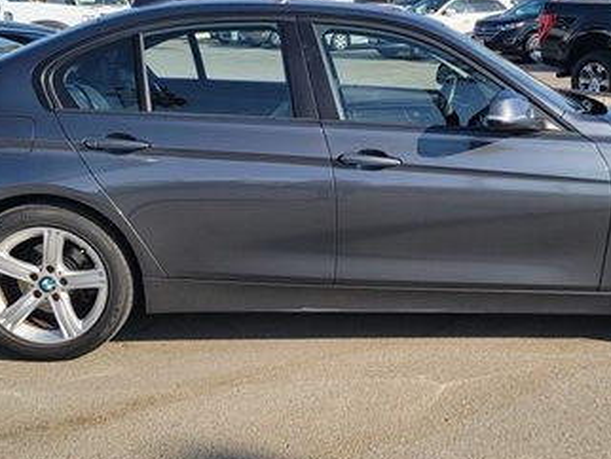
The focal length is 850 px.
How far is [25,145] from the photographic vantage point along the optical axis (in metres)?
3.72

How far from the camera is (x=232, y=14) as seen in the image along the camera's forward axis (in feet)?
12.4

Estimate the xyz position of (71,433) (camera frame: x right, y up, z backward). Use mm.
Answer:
(-877, -760, -3333)

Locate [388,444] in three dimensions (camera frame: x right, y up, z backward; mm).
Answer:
(304, -781, -3171)

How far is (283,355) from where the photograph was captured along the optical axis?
3.90m

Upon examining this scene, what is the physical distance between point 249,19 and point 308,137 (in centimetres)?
64

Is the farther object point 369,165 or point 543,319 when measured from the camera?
point 543,319

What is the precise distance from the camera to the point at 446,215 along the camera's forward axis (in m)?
3.60

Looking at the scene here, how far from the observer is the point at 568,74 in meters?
10.9

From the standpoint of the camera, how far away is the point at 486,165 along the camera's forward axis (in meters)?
3.57

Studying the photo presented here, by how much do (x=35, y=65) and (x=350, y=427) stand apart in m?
2.09

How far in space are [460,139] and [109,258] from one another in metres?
1.61

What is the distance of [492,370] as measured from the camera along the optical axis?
12.1 feet

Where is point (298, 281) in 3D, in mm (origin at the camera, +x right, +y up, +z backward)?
(-26, -224, -3760)

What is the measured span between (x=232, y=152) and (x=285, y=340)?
0.97 meters

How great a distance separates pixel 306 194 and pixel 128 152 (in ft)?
2.60

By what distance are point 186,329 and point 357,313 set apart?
841mm

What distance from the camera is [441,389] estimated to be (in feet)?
11.6

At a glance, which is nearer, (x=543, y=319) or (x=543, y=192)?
(x=543, y=192)

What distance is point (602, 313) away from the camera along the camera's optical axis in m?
3.78
